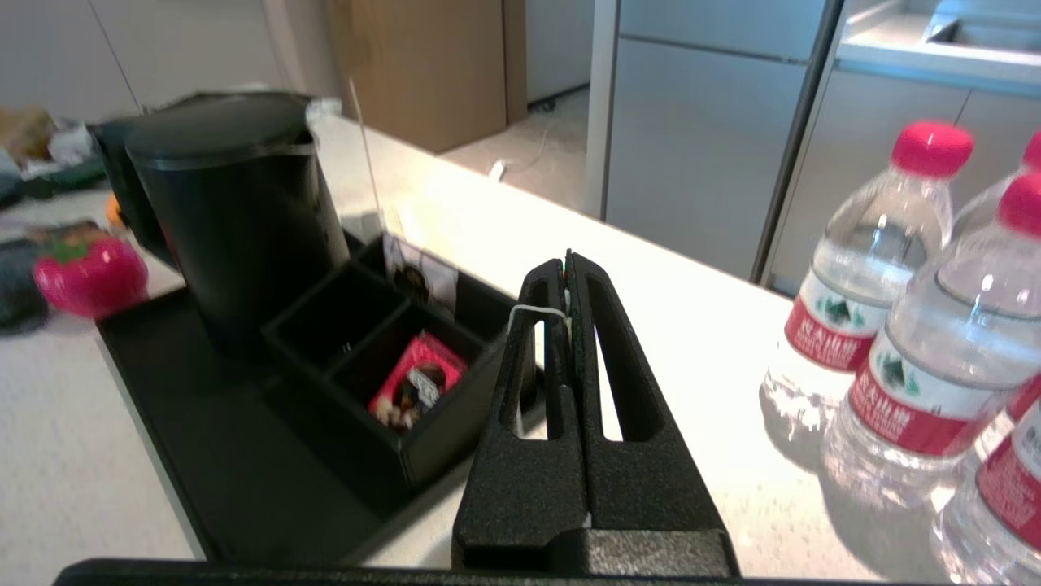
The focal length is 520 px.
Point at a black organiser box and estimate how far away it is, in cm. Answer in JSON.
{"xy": [337, 336], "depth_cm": 43.1}
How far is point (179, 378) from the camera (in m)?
0.438
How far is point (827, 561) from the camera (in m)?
0.293
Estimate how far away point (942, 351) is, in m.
0.248
